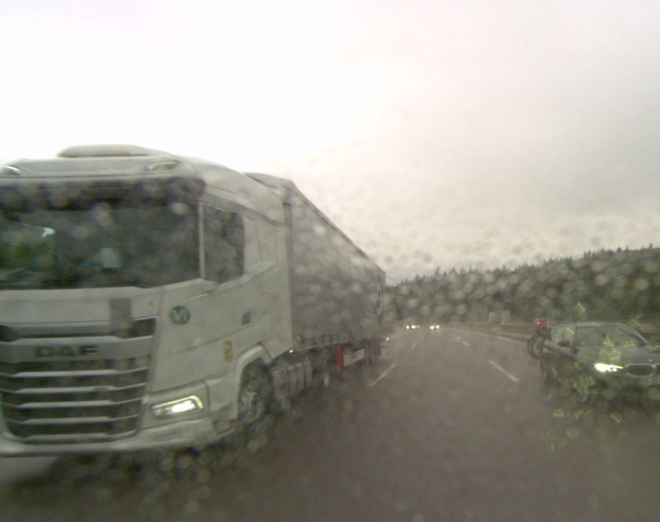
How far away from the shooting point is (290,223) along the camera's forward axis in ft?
26.7

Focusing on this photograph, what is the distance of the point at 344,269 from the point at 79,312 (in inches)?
288

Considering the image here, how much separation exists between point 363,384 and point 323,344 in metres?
3.24

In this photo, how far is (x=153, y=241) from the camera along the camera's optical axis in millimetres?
6983

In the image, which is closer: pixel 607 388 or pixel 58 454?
pixel 58 454

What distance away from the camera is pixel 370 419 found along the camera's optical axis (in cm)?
747

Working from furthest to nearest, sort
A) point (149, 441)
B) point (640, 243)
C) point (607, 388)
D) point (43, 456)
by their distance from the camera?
point (640, 243), point (607, 388), point (43, 456), point (149, 441)

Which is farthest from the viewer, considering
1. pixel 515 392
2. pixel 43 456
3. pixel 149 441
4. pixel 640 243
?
pixel 640 243

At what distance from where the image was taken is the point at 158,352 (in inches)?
193

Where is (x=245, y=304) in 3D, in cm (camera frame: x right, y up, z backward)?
(-103, -59, -616)

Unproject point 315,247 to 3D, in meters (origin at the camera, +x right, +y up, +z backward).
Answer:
(-0.20, 0.24, -9.59)

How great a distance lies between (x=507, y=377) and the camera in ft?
38.6

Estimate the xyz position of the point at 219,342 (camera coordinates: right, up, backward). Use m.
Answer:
(-1.21, -0.96, -5.46)

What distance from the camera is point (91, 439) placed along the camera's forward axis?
4.93m

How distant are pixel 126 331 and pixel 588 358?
27.5 feet

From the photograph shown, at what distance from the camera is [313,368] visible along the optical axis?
30.1ft

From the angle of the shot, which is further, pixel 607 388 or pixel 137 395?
pixel 607 388

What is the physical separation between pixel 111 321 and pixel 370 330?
36.8 feet

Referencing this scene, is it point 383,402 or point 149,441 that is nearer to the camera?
point 149,441

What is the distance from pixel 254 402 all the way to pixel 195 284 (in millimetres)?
1995

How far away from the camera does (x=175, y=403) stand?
487cm

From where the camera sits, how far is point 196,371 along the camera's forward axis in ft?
16.6

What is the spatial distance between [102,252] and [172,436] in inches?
144
